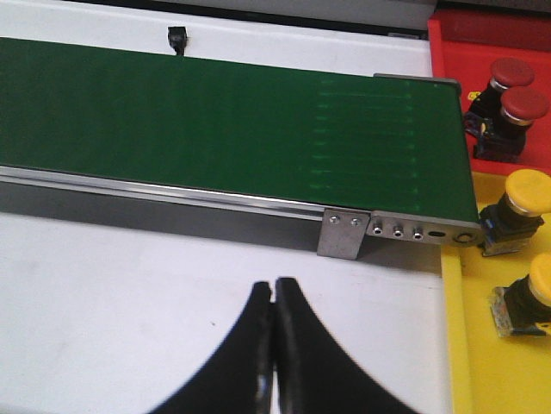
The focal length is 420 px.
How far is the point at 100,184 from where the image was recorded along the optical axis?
0.315 meters

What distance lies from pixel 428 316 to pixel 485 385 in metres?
0.058

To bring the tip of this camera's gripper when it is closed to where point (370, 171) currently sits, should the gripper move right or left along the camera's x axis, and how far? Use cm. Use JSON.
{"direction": "right", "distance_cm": 6.9}

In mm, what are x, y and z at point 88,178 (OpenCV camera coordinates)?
(-141, -15, 314)

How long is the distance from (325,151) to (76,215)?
22.3 cm

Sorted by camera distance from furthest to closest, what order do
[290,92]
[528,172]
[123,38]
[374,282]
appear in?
1. [123,38]
2. [290,92]
3. [374,282]
4. [528,172]

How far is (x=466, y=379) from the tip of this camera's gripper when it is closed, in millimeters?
216

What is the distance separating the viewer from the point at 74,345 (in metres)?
0.311

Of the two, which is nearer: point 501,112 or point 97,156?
point 97,156

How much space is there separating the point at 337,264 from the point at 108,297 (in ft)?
0.606

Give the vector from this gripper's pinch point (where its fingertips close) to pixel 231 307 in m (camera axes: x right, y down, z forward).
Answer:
(-0.037, 0.053, 0.211)

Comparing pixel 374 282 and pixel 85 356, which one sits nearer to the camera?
pixel 85 356

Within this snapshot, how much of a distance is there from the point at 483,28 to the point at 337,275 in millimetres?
357

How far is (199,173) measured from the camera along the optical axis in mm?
316

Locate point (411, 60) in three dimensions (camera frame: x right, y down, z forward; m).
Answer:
(0.157, -0.162, 0.504)

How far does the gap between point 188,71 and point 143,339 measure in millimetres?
230

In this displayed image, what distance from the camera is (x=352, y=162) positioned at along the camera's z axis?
12.72 inches

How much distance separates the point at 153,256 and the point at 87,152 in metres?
0.098

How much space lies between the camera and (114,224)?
36.6cm

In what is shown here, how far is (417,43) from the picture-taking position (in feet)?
1.708

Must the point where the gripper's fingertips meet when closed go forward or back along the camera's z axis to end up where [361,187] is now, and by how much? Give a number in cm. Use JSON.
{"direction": "forward", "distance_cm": 19.2}

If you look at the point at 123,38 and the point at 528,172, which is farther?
the point at 123,38

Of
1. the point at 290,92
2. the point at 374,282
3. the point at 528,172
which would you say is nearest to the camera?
the point at 528,172

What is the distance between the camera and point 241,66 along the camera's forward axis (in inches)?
15.22

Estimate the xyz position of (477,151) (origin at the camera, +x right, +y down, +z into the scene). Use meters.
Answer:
(0.187, -0.044, 0.400)

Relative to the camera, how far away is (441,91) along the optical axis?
0.369 meters

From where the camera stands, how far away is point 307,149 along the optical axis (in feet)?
1.084
